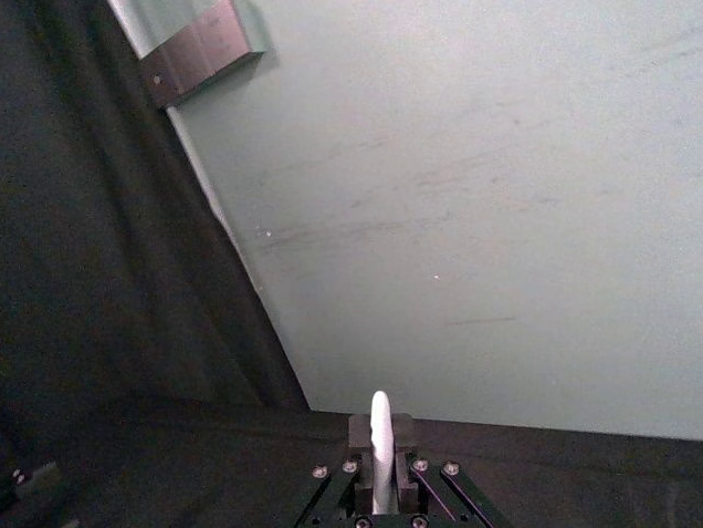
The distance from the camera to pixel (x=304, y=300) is 920 mm.
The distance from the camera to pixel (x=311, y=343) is 967 mm.
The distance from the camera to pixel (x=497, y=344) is 753 mm.
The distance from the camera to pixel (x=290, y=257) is 886 mm.
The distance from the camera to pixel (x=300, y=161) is 775 mm.
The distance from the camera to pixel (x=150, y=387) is 886 mm.
